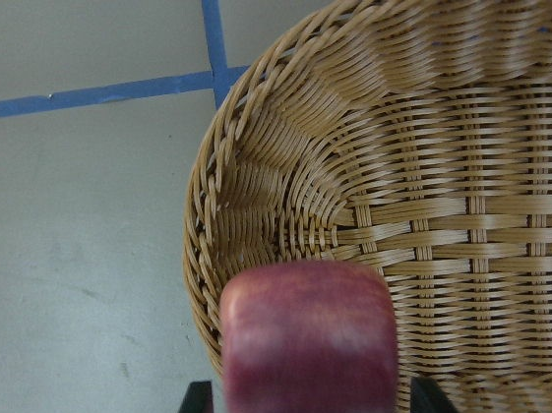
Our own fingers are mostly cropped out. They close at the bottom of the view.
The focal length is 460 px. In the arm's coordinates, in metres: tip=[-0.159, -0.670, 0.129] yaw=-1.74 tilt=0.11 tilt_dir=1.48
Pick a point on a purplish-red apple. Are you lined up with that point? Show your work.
Purplish-red apple: at (309, 350)
Where the gripper would land: (311, 381)
Gap right in the picture: about -0.001 m
Gap up in the picture: about 0.012 m
Picture right, in the arm's axes = (cos(yaw), sin(yaw)) = (cos(-1.74), sin(-1.74)) = (-0.168, -0.986)
Picture up, in the arm's axes = (-sin(yaw), cos(yaw)) = (0.986, -0.168)
Move = gap right * picture right + gap up * picture up = -0.001 * (-0.168, -0.986) + 0.012 * (0.986, -0.168) = (0.012, -0.001) m
Target = tip + move = (-0.159, -0.670) + (0.012, -0.001) = (-0.147, -0.671) m
Length of the move = sqrt(0.012^2 + (-0.001)^2) = 0.012 m
Lined up (within 0.02 m)? 0.012 < 0.02, so yes
